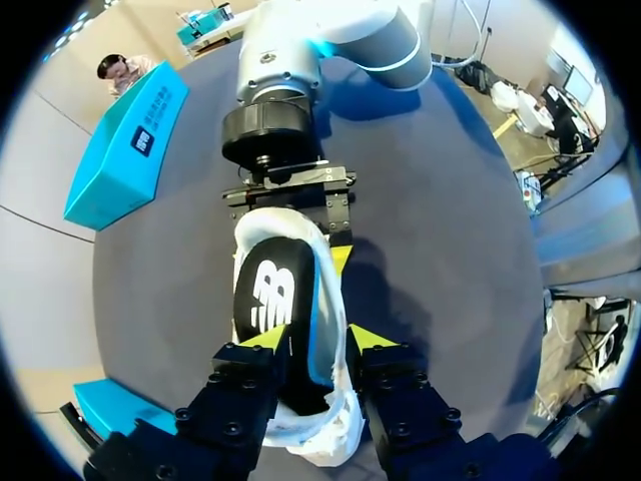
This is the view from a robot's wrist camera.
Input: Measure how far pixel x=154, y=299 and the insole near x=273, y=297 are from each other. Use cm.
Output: About 29.1 cm, straight-line.
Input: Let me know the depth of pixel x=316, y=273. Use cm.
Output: Depth: 13.7 cm.
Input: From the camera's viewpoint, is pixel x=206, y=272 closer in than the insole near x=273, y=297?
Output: no
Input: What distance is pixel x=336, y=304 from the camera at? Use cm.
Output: Close to 13.9 cm.
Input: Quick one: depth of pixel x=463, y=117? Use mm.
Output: That's 257 mm.
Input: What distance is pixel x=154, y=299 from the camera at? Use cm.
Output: Somewhere near 26.8 cm.
